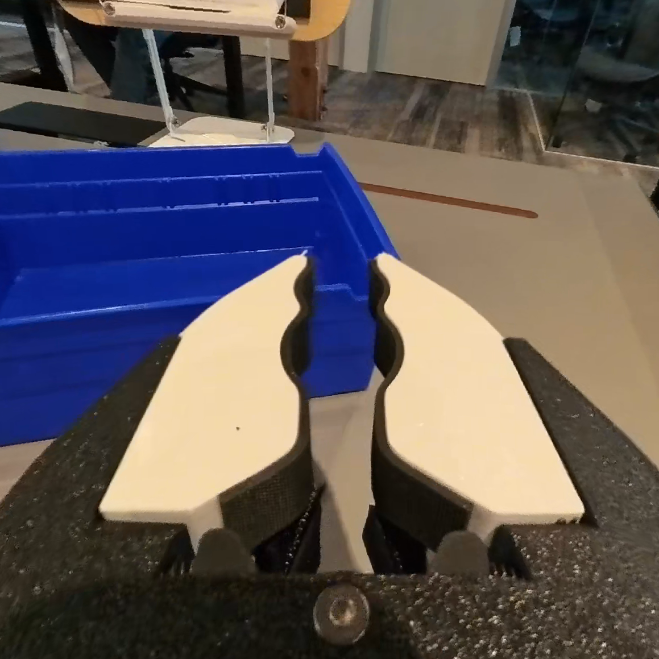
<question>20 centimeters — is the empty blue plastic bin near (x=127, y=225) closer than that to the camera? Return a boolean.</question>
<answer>False</answer>
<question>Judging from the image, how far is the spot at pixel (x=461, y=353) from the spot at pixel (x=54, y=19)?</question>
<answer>~310.2 centimeters</answer>
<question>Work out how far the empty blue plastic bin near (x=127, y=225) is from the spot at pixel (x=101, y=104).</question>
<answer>~48.4 centimeters</answer>
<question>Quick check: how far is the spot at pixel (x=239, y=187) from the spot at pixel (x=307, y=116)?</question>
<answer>~249.4 centimeters</answer>
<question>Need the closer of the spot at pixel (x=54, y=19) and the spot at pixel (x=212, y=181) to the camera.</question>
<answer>The spot at pixel (x=212, y=181)</answer>
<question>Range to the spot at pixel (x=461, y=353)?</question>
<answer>~8.9 centimeters</answer>
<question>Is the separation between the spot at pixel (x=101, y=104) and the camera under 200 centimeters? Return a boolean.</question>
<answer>True</answer>
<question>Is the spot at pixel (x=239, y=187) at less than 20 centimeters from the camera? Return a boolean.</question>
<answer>False</answer>
